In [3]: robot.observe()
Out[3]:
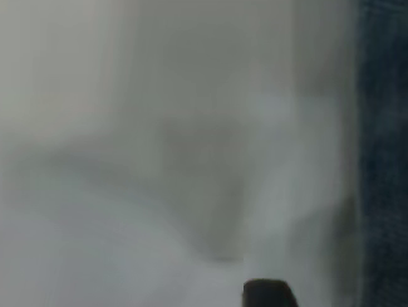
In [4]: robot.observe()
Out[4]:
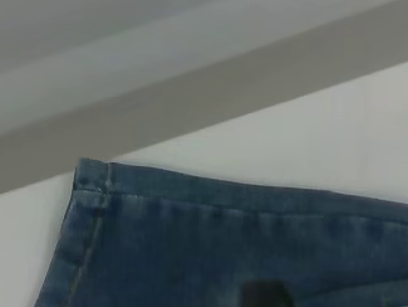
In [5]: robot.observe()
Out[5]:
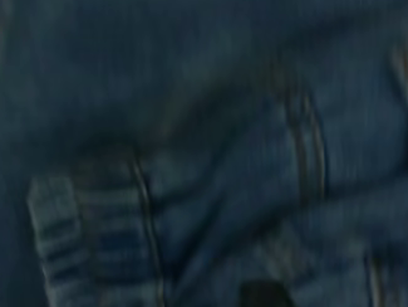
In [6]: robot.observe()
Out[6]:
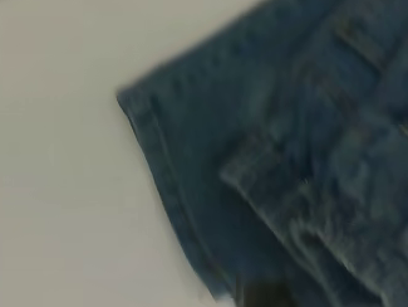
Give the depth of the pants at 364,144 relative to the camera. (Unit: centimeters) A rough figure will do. 55 centimeters
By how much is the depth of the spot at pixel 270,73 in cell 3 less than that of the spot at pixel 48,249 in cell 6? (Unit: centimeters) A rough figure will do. 46 centimeters
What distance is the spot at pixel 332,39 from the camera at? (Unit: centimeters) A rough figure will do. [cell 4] 47 centimeters
